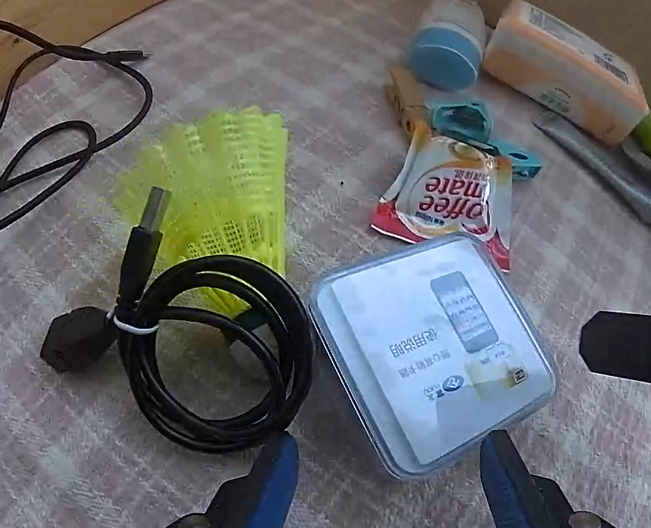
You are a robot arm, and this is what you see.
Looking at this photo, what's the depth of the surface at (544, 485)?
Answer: Around 7.7 centimetres
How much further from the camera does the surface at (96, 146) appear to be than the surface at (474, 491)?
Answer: Around 4.7 centimetres
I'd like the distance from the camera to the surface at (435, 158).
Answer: Around 17.7 centimetres
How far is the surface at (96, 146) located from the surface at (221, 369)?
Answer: Around 11.9 centimetres
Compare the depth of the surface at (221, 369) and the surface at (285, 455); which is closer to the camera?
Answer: The surface at (285, 455)
